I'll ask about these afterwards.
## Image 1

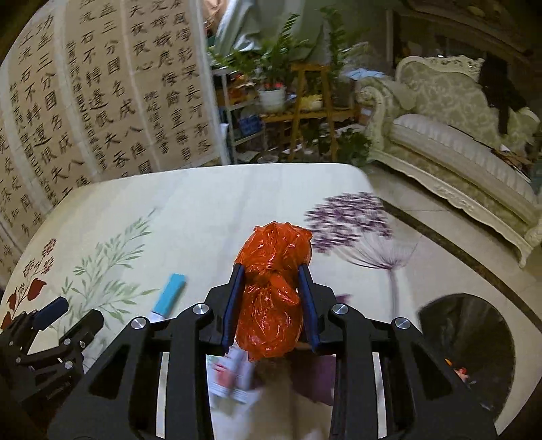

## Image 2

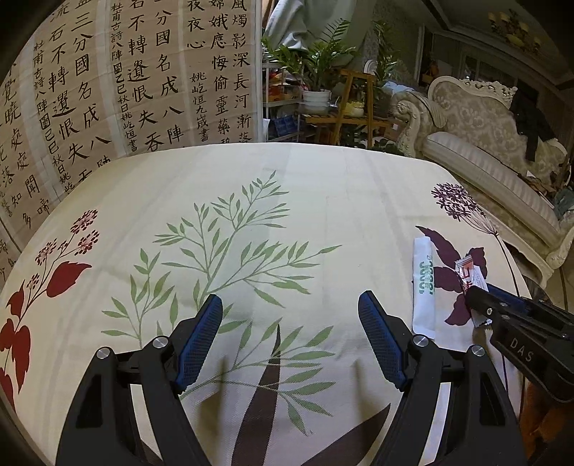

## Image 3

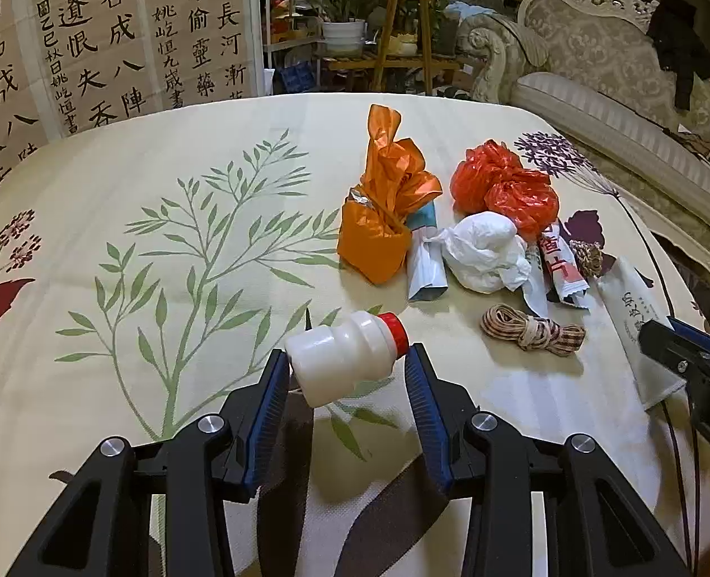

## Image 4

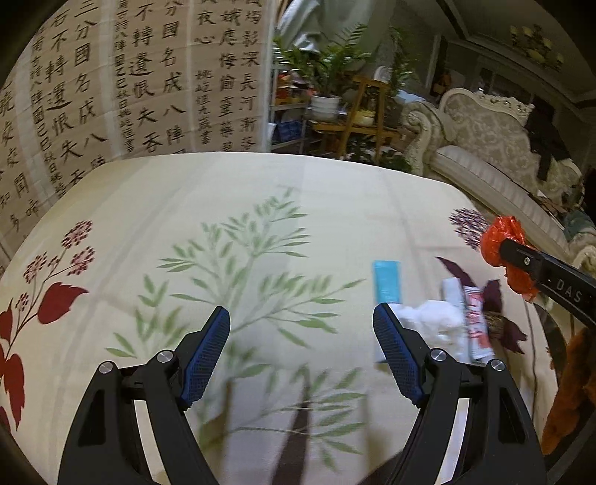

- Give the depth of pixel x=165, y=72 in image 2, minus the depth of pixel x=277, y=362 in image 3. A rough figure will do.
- 41 cm
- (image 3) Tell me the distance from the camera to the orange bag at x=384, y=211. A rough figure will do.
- 17 cm
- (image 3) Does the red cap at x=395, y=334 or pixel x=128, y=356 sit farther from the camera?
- pixel x=128, y=356
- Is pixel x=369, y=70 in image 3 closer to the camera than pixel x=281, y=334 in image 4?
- no
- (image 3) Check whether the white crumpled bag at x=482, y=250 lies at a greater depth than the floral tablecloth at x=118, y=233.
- no
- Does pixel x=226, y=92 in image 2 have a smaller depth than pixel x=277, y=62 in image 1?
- yes
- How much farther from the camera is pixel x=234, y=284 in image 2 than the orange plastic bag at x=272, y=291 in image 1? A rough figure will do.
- 6 cm
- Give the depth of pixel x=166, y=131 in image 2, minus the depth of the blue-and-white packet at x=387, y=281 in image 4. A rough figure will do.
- 49 cm
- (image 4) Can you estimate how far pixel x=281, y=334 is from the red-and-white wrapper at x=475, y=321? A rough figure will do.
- 16 cm
